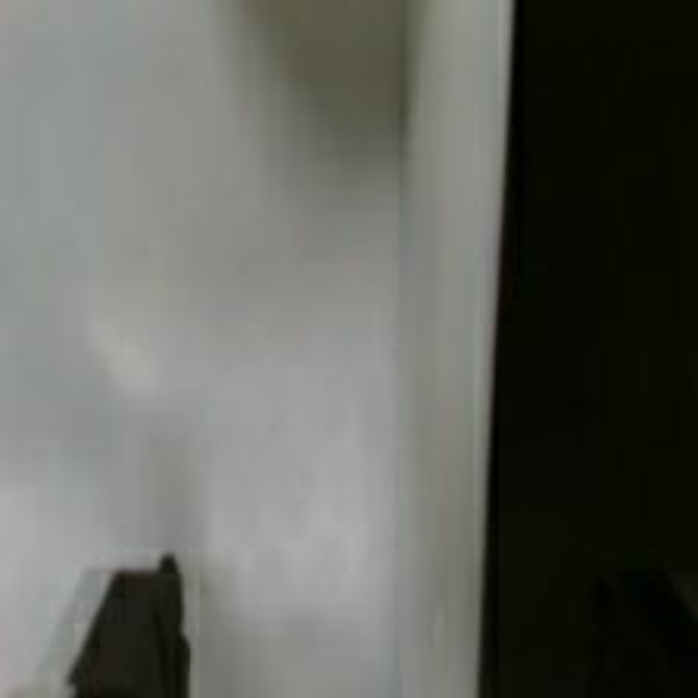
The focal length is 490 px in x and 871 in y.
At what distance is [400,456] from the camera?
95 mm

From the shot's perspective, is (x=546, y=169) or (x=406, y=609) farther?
(x=406, y=609)

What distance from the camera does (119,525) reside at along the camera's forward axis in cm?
9.0

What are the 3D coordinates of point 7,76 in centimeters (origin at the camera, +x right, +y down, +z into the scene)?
(-5.3, -2.3, 7.5)

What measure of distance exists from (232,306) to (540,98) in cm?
5.4

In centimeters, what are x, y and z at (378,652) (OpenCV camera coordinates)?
(0.5, 3.6, 10.2)

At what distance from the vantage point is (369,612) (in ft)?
0.329

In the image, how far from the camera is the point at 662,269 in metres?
0.084

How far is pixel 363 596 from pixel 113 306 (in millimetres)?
56

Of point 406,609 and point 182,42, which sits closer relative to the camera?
point 182,42

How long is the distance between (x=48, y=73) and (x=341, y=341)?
0.052m

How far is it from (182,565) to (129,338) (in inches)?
1.04

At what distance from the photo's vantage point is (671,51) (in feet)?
0.287

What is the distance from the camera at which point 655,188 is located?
0.271 feet

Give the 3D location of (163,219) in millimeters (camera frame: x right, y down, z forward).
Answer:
(-31, -11, 81)

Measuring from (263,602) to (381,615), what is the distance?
2.4cm

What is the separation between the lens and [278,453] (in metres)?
0.092

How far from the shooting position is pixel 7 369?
0.273 ft

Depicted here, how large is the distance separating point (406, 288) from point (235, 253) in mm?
30

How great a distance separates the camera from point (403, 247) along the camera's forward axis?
0.287 ft
